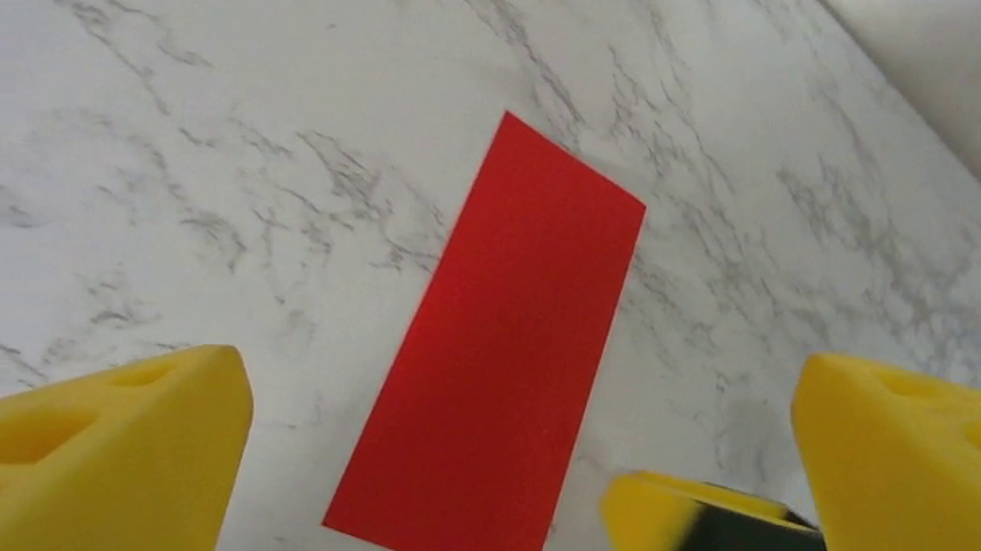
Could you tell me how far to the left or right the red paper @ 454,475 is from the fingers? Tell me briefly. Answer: My estimate is 2.8 cm to the left.
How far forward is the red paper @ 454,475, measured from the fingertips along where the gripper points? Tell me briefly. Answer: 10.1 cm from the fingertips.
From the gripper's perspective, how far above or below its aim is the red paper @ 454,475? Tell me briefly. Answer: Go 16.3 cm down.
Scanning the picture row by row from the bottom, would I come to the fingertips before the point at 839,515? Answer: No.
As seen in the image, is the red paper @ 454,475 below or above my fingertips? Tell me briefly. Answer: The red paper @ 454,475 appears below the fingertips in the image.
